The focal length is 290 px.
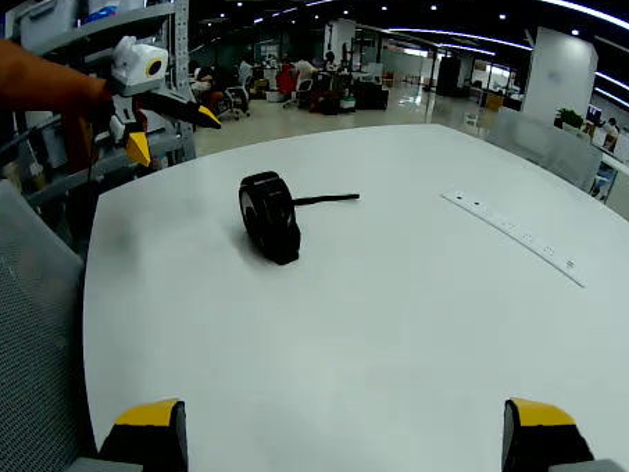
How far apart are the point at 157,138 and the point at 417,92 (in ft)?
18.712

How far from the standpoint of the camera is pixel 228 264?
335 mm

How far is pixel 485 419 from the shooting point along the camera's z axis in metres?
0.171

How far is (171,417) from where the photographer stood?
0.276 feet

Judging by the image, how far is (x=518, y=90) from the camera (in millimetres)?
4228

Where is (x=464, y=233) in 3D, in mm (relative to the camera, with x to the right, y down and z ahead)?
(220, -7, 393)

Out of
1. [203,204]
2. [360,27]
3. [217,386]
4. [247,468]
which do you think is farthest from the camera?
[360,27]

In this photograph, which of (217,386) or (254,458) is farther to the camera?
(217,386)

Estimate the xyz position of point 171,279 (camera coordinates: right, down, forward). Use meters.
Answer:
(-0.169, 0.047, 0.313)

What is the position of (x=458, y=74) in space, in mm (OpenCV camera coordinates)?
(2928, -3567, 5032)

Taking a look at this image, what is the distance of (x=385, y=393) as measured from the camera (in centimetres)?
20.2

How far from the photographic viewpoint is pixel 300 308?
0.279m

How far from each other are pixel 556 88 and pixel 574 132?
275.0cm

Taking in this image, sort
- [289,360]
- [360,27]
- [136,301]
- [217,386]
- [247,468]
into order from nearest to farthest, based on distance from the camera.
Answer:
[247,468] → [217,386] → [289,360] → [136,301] → [360,27]

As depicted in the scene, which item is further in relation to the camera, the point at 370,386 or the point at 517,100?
the point at 517,100

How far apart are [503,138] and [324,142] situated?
0.710m

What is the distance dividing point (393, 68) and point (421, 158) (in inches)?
235.17

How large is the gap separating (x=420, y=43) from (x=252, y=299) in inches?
276.38

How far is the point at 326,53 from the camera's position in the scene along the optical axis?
4854 mm

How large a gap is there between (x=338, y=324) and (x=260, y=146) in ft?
1.863

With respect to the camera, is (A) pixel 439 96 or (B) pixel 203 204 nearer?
(B) pixel 203 204

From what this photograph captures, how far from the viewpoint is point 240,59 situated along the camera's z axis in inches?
212.86

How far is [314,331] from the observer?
10.12 inches
